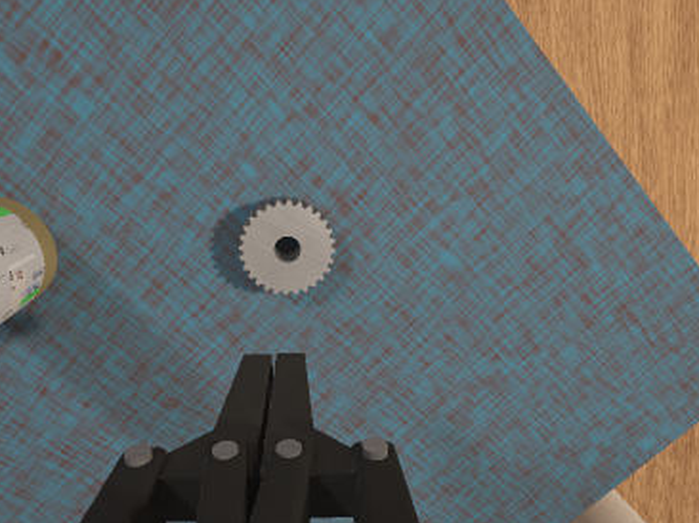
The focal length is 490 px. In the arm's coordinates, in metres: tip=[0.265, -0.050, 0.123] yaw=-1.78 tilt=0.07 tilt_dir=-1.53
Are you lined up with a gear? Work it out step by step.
Gear: pixel (287, 264)
Where the gripper would land: (272, 259)
Offset right in the picture: about 0.008 m
Offset up in the picture: about -0.002 m
Picture right, in the arm's axes = (cos(yaw), sin(yaw)) = (cos(-1.78), sin(-1.78)) = (-0.208, -0.978)
Picture up, in the arm's axes = (-sin(yaw), cos(yaw)) = (0.978, -0.208)
Move = offset right * picture right + offset up * picture up = 0.008 * (-0.208, -0.978) + (-0.002) * (0.978, -0.208) = (-0.004, -0.007) m
Target = tip + move = (0.265, -0.050) + (-0.004, -0.007) = (0.261, -0.057) m
Distance to move = sqrt((-0.004)^2 + (-0.007)^2) = 0.008 m
Lined up (within 0.02 m)? 0.008 < 0.02, so yes
